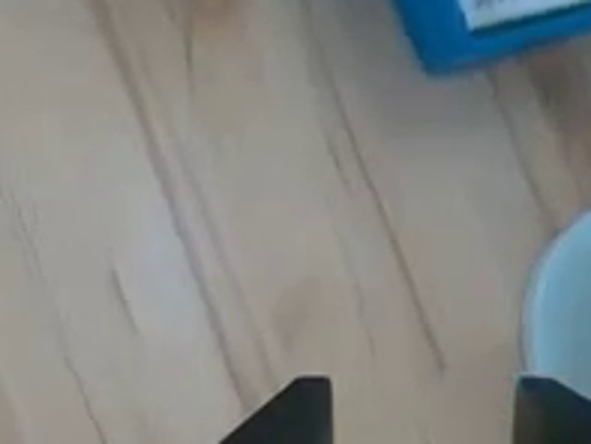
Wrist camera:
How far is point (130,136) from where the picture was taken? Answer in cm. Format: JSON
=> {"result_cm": 33.8}
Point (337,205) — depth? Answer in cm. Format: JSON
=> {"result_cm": 35.1}
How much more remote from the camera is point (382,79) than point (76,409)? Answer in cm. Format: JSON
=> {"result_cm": 5.3}
